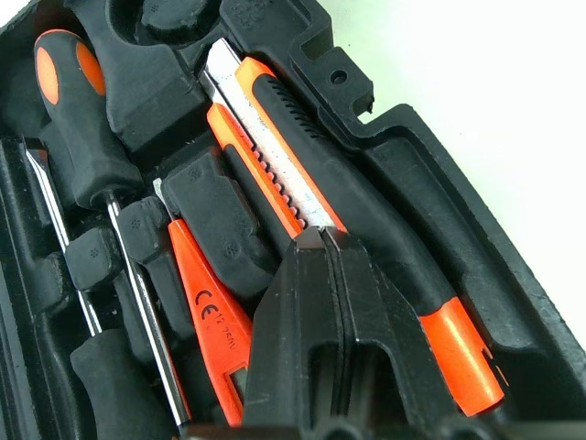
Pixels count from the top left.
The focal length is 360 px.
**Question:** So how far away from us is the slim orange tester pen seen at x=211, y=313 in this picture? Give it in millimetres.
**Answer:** Roughly 107 mm.

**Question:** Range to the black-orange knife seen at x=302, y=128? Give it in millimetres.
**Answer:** Roughly 110 mm.

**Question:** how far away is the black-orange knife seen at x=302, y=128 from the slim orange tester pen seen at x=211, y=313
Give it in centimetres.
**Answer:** Roughly 6.1 cm.

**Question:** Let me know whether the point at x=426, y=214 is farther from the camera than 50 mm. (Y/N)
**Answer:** Y.

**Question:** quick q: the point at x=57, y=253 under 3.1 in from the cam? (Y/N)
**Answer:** N.

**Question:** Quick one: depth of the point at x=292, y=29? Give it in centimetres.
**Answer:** Roughly 12.1 cm.

